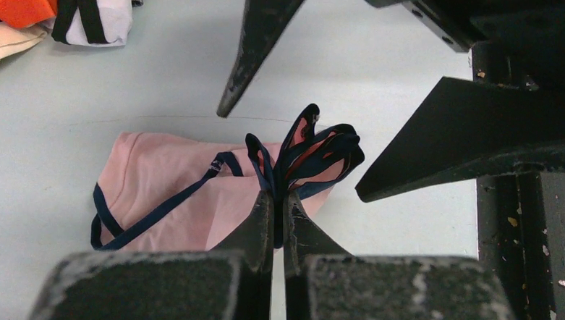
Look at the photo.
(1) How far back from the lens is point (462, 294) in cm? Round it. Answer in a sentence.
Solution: I'd say 3 centimetres.
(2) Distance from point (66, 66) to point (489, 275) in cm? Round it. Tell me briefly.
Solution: Straight line: 42 centimetres.
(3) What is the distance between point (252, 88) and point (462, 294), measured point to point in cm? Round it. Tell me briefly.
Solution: Close to 26 centimetres.
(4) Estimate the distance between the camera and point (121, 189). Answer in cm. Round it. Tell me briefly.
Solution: Somewhere near 25 centimetres.
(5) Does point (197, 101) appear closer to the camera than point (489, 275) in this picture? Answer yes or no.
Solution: No
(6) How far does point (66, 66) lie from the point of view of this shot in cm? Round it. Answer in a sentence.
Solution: Its depth is about 34 centimetres.
